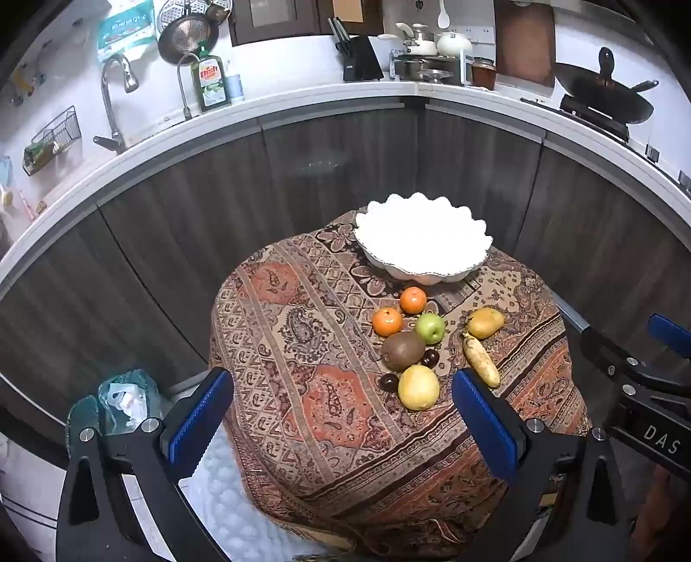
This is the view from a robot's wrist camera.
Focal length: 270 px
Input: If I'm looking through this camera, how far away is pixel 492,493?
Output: ~22.3 centimetres
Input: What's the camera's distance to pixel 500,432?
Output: ~6.4 centimetres
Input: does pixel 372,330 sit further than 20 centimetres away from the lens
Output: Yes
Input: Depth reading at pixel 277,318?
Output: ~45.9 centimetres
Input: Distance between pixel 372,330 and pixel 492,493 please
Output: ~31.6 centimetres
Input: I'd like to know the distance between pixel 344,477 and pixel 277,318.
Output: ~28.6 centimetres
